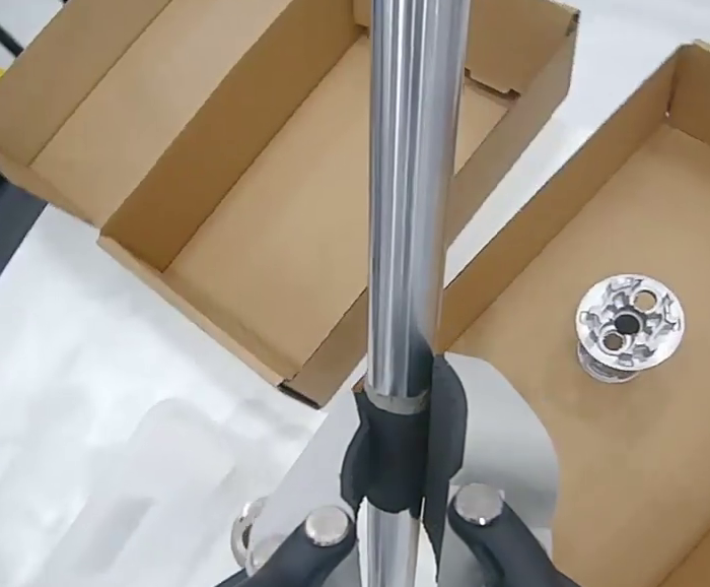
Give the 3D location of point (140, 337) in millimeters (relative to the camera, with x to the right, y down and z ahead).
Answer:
(-182, 39, 442)

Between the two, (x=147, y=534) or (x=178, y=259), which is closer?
(x=147, y=534)

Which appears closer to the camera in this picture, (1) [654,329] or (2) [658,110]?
(1) [654,329]

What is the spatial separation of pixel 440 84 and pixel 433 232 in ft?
0.09

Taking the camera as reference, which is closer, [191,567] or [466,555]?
[466,555]

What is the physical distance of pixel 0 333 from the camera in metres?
0.50

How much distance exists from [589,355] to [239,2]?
0.45 meters

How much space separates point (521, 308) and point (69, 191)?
0.41 metres

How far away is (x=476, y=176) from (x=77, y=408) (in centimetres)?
37.1

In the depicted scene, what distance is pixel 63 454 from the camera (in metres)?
0.42

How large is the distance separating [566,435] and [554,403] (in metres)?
0.02

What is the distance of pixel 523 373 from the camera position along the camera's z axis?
0.32 metres

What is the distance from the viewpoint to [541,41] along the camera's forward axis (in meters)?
0.35

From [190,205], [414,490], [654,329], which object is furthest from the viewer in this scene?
[190,205]

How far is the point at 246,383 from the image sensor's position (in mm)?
390

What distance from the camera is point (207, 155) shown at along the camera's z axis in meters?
0.43

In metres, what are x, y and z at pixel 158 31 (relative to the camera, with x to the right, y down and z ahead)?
(-0.195, -0.257, 0.544)

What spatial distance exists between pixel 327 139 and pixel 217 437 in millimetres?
264

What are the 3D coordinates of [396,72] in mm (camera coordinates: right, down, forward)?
(7, -40, 95)

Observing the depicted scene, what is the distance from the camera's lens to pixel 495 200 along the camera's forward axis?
0.38 metres

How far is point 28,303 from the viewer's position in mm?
505

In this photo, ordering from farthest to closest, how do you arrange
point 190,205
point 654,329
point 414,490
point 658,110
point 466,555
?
1. point 190,205
2. point 658,110
3. point 654,329
4. point 414,490
5. point 466,555

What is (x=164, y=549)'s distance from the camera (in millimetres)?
356
